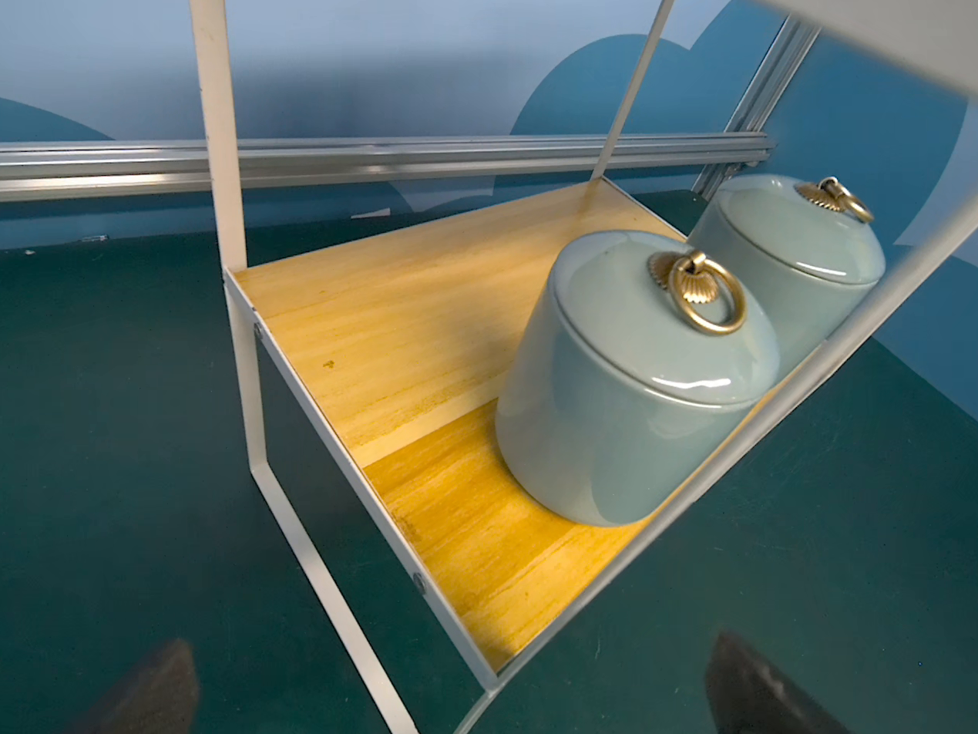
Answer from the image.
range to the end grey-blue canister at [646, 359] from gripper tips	8.6 cm
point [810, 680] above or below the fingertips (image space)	below
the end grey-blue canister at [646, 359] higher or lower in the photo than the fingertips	higher
